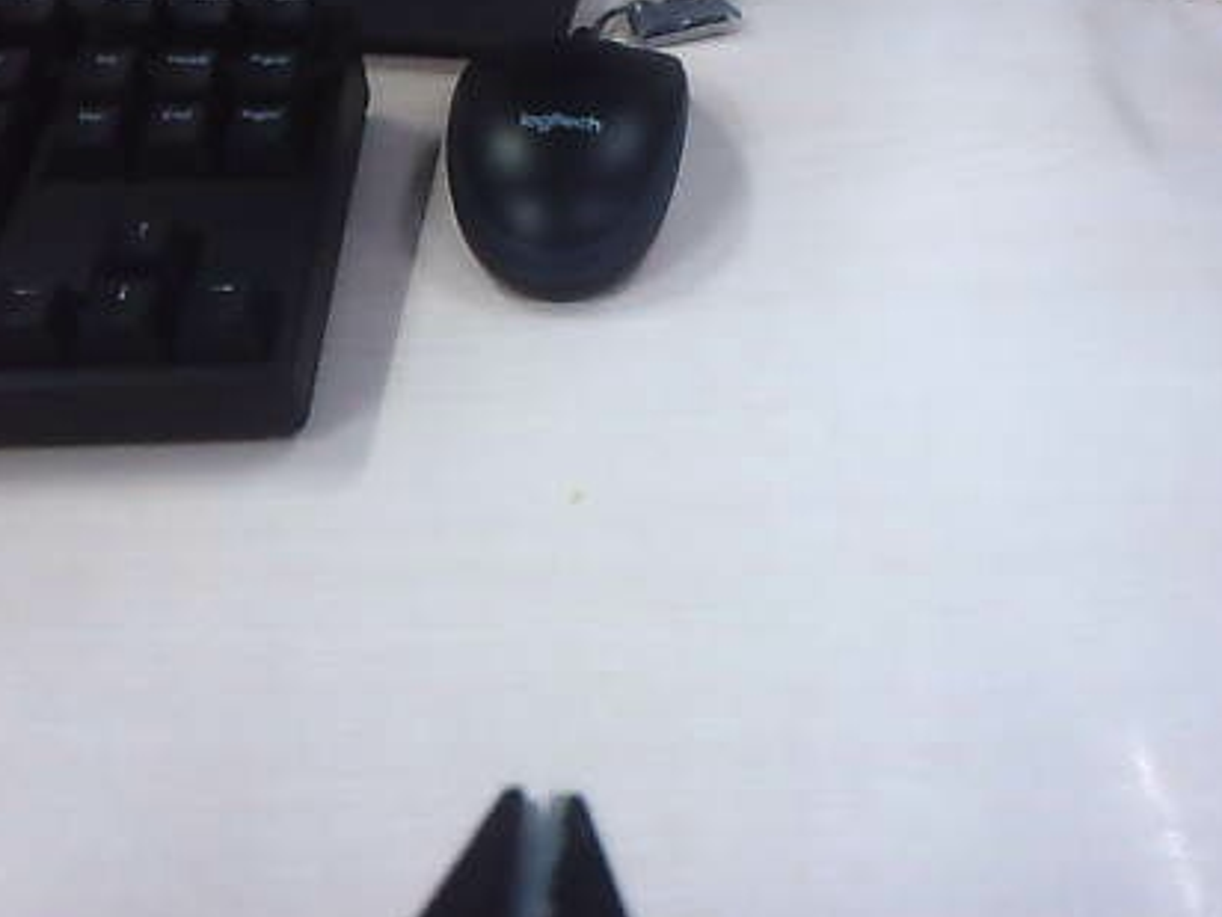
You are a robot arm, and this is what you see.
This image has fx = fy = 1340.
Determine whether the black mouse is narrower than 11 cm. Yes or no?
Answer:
yes
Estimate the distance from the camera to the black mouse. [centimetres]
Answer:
32.5 cm
